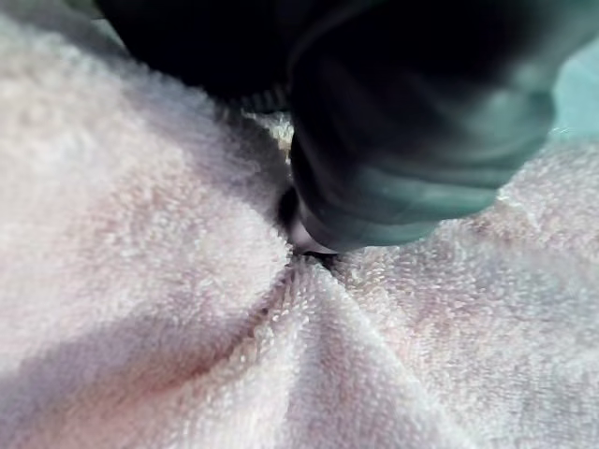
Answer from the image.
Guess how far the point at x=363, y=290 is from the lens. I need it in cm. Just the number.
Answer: 8.8
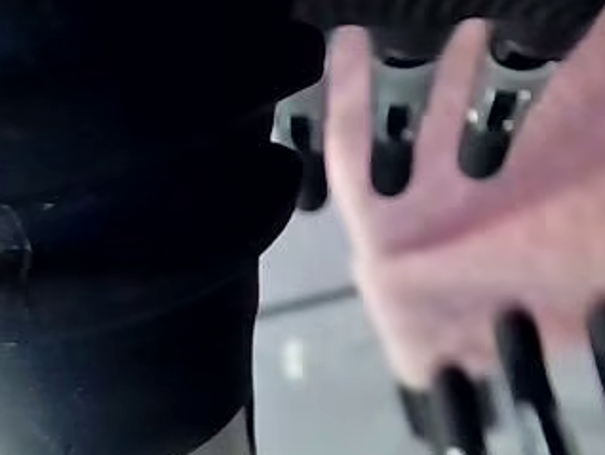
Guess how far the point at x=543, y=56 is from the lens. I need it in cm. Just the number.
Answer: 12.3
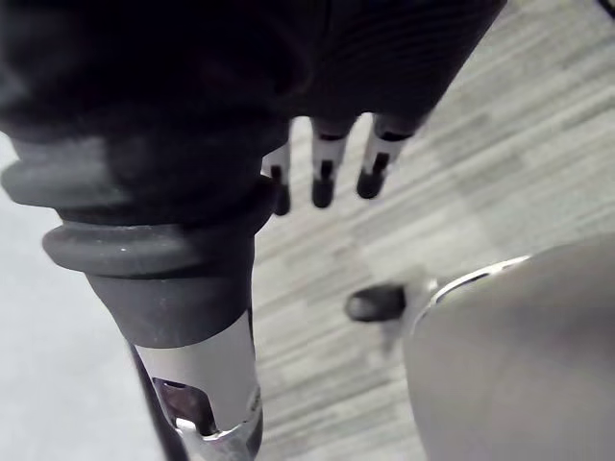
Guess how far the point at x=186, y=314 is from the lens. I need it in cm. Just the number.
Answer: 6.6
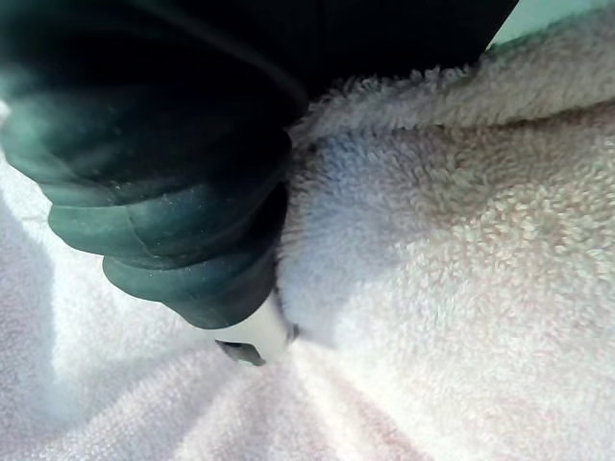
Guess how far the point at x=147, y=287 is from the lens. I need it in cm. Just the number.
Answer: 6.1
